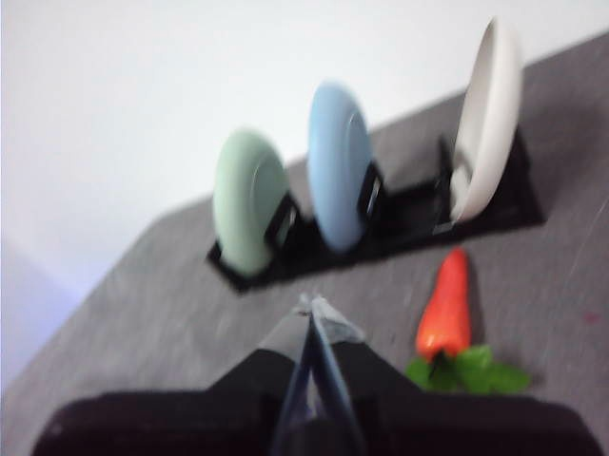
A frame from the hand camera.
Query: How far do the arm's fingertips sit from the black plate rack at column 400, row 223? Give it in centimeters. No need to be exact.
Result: About 41 centimeters straight-line.
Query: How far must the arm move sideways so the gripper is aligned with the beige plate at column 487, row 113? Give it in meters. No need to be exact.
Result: Approximately 0.14 meters right.
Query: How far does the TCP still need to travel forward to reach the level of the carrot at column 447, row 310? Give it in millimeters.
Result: Something like 189 millimeters.
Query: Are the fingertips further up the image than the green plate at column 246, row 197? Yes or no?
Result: No.
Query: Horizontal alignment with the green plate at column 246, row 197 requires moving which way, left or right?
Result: That's left.
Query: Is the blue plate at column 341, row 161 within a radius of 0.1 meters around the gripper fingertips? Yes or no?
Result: No
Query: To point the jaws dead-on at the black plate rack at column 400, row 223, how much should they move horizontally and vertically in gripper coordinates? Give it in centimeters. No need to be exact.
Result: You'd move 11 centimeters right and 11 centimeters down.
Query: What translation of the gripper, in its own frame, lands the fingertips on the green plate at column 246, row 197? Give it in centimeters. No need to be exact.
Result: Go 7 centimeters left, 7 centimeters down and 34 centimeters forward.
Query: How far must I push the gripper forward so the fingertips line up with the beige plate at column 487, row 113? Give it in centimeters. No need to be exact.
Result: 24 centimeters in the pointing direction.
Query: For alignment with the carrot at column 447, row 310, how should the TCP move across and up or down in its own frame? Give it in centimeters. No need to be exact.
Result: Aligning the claw with the carrot at column 447, row 310 in the tool frame takes 11 centimeters right and 12 centimeters down.
